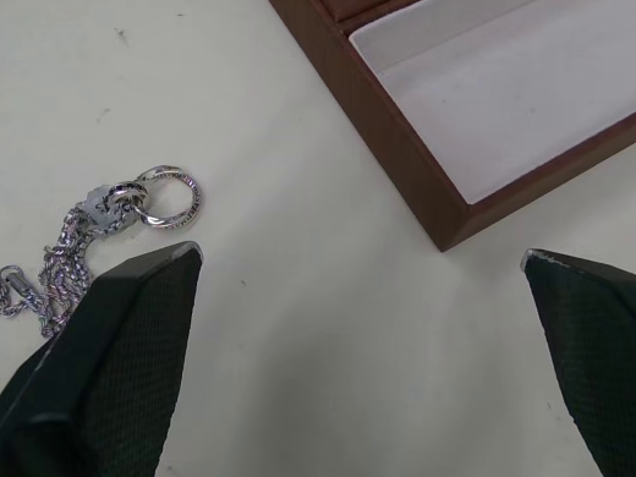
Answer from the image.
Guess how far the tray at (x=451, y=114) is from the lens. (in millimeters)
149 mm
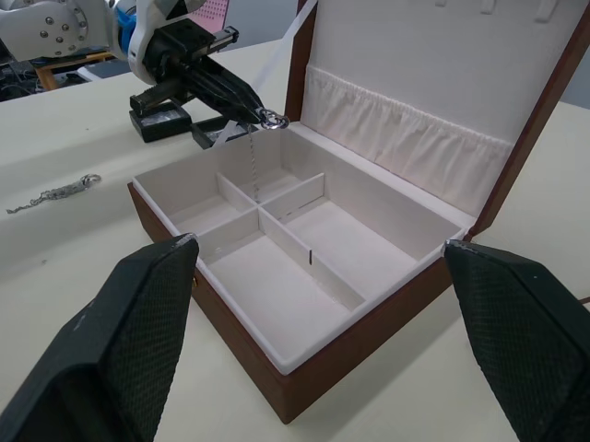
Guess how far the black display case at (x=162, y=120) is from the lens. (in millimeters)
477 mm
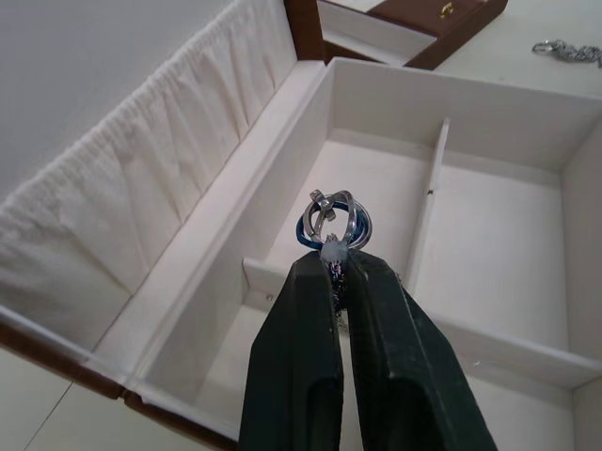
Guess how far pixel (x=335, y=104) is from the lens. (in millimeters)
249 mm
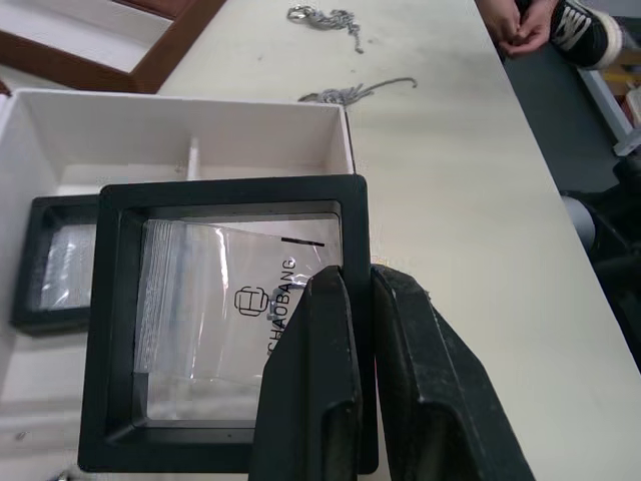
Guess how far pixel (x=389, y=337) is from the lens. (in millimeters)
73 mm
